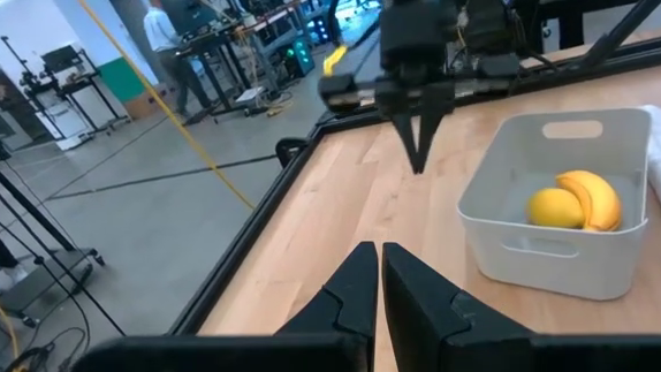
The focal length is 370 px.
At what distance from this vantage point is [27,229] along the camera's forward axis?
2.58 meters

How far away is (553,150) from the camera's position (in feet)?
1.36

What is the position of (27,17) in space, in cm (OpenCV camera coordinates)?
(-376.4, -208.7, 483.8)

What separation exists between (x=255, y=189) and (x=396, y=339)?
8.562 feet

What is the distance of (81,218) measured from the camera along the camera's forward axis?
3406mm

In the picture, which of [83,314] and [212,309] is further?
[83,314]

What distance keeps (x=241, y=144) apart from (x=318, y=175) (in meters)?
3.05

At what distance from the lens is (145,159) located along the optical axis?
4.26 metres

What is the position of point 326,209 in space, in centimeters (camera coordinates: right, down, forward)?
(-0.5, 3.5, 55.6)

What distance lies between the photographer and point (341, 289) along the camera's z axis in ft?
0.24

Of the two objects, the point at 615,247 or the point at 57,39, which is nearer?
the point at 615,247

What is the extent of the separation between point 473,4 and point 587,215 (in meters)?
0.42

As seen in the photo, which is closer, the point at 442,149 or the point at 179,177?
the point at 442,149

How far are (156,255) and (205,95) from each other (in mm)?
2767

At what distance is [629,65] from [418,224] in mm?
450

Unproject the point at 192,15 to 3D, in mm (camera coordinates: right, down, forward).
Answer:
(-1430, -1776, 3985)

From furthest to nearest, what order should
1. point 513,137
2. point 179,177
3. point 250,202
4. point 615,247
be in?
point 179,177, point 250,202, point 513,137, point 615,247

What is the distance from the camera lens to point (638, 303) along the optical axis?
10.77 inches

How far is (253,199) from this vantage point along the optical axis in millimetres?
2517

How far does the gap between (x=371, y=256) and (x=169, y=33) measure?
15.276 feet

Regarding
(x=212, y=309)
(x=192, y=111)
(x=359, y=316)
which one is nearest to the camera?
(x=359, y=316)

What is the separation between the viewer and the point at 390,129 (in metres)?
0.71

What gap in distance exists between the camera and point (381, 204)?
514 mm
